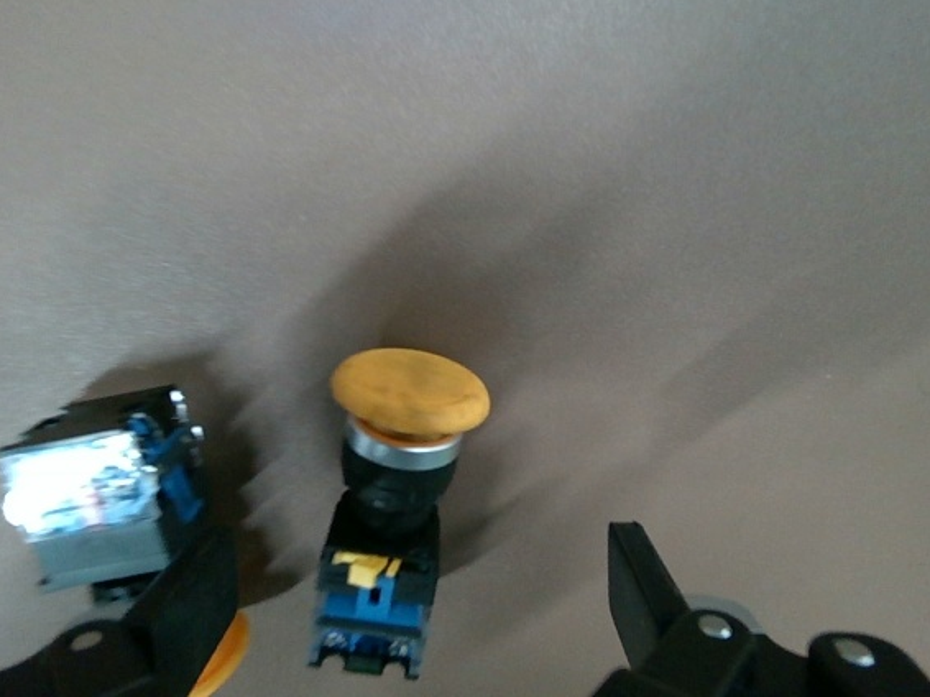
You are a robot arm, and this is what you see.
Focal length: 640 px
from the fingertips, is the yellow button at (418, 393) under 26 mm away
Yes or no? no
